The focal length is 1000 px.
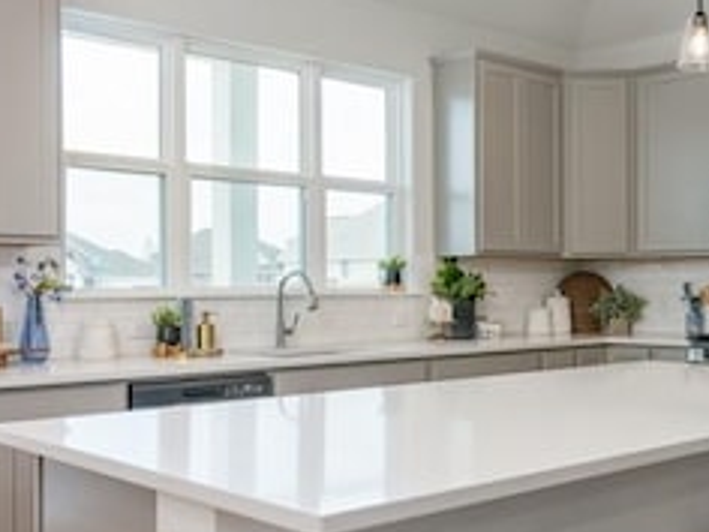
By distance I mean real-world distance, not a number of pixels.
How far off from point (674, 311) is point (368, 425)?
4.12 metres

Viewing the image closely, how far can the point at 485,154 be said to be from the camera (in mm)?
5370

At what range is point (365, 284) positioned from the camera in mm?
5323

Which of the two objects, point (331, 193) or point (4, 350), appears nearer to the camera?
point (4, 350)

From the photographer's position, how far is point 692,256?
18.4 ft

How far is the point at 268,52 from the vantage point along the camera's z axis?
4.88 m

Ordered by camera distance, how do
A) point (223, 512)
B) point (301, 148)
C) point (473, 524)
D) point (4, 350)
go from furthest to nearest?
1. point (301, 148)
2. point (4, 350)
3. point (473, 524)
4. point (223, 512)

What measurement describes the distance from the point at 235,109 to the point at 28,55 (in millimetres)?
1330

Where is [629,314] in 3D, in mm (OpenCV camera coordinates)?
(1633, 289, 5907)

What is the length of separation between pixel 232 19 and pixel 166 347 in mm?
1553

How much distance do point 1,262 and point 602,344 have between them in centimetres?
317

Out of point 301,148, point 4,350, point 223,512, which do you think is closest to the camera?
point 223,512

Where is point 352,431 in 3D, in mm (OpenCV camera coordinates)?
(-2, 330, 1983)

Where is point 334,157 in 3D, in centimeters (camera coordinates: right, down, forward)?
(-10, -56, 524)

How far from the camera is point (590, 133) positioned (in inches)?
227

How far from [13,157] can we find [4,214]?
0.21 m

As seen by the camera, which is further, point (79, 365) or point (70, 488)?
point (79, 365)

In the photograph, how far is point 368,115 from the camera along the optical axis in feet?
17.9

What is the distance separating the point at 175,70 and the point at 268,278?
1078 mm

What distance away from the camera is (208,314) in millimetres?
4532

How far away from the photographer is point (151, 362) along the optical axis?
13.0 feet

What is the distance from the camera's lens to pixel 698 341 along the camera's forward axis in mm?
5081

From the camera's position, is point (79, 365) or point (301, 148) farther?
point (301, 148)
